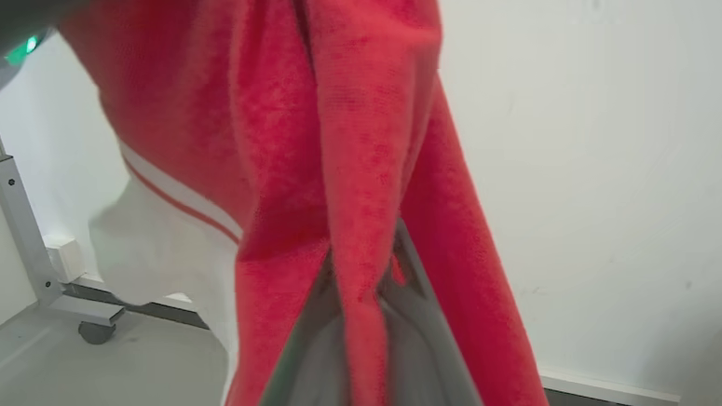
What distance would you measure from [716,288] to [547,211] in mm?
221

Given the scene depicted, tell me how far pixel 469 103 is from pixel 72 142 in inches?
28.77

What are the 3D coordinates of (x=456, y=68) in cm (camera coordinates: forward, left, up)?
(54.7, -11.5, 16.3)

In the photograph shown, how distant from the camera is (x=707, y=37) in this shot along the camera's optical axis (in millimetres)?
435

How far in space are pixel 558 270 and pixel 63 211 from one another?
0.94 meters

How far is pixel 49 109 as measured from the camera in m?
0.85

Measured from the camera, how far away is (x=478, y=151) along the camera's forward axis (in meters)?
0.57

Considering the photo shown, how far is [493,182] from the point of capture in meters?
0.58

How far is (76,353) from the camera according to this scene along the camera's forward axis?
34.74 inches

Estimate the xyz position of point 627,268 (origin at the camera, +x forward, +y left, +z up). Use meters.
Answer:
(0.549, -0.337, -0.083)

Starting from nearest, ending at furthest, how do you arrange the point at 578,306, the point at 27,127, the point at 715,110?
the point at 715,110, the point at 578,306, the point at 27,127

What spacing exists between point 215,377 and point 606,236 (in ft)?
2.19

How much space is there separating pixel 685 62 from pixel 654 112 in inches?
2.21

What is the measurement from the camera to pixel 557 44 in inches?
19.47

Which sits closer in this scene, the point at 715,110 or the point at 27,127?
the point at 715,110

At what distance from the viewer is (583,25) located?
47.8 centimetres

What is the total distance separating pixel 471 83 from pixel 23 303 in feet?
2.93

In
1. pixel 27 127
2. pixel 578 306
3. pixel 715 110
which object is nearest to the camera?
pixel 715 110

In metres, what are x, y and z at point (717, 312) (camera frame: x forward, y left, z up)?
(0.523, -0.441, -0.135)

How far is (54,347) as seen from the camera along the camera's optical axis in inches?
35.54

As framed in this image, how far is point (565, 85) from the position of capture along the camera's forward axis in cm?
50.5
